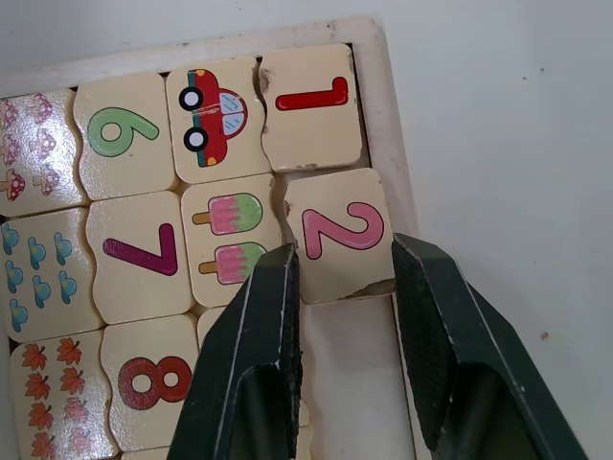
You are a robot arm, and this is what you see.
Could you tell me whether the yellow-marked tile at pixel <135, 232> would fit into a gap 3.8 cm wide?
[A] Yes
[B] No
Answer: [A]
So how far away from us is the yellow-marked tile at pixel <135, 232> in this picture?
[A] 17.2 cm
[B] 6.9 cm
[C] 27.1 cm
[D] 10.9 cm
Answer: [D]
